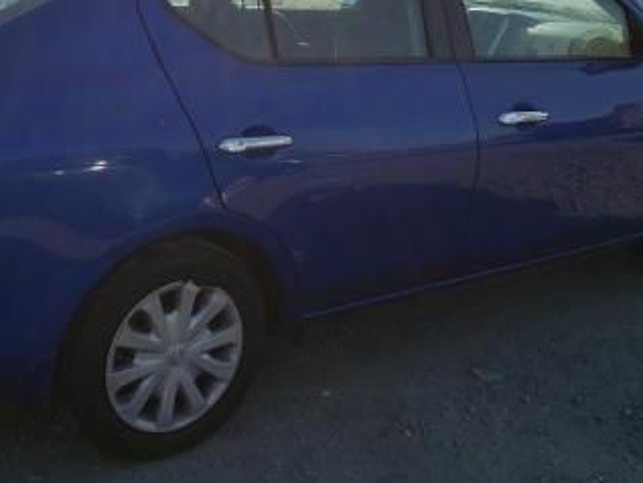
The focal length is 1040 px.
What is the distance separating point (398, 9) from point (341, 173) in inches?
25.7

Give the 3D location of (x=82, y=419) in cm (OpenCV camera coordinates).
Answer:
(-68, 50, 296)

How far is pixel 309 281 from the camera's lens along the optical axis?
10.7ft

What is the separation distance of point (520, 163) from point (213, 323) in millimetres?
1244

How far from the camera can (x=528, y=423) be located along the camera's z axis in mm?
3531

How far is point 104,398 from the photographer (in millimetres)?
2929

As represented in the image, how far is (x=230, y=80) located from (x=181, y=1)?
0.26 meters

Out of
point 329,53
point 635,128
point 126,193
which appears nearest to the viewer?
point 126,193

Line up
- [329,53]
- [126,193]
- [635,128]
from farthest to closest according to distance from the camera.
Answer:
[635,128]
[329,53]
[126,193]

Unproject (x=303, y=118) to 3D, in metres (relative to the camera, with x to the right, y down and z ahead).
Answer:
(-0.05, -0.36, 3.05)

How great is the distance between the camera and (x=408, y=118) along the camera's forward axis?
3313 mm

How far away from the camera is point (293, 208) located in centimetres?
309

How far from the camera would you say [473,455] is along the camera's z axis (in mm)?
3314

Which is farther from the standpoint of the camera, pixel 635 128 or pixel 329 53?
pixel 635 128

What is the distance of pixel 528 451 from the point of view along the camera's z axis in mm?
3359

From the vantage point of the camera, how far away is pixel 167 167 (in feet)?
9.13

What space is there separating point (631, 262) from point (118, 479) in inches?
113

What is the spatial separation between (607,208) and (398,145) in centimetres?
121

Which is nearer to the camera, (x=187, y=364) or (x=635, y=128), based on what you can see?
(x=187, y=364)

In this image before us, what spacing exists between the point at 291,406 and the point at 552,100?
4.64 feet

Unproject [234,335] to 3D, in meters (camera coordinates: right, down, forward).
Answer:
(-0.26, 0.28, 3.16)

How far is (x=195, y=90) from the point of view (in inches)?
112

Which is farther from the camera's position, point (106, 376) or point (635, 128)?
point (635, 128)
